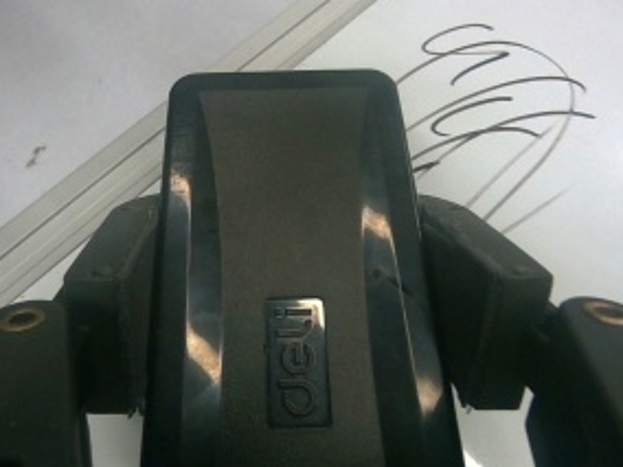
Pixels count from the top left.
<question>Locate a glossy black eraser with one point.</question>
<answer><286, 259></answer>
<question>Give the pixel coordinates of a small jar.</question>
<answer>No small jar visible</answer>
